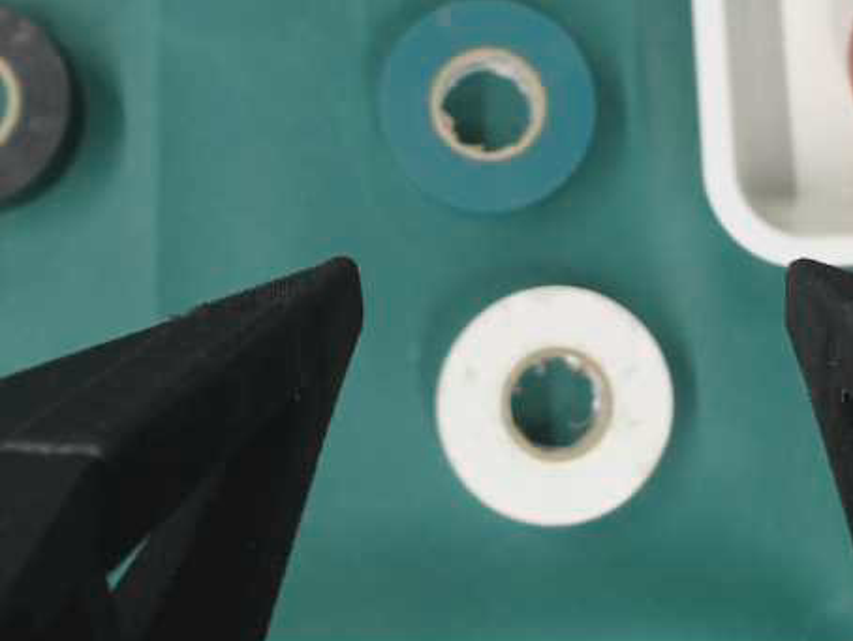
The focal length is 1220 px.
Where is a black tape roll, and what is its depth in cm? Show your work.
Location: (34, 85)
Edge pixels: (37, 27), (37, 183)
Size in pixels = 183 − 27 = 156 px
Real size ≈ 4.8 cm
Distance = focal length × real size / size in pixels = 1220 × 4.8 / 156 = 37.5 cm
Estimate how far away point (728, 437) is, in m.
0.406
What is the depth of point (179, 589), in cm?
11.8
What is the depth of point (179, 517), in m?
0.124
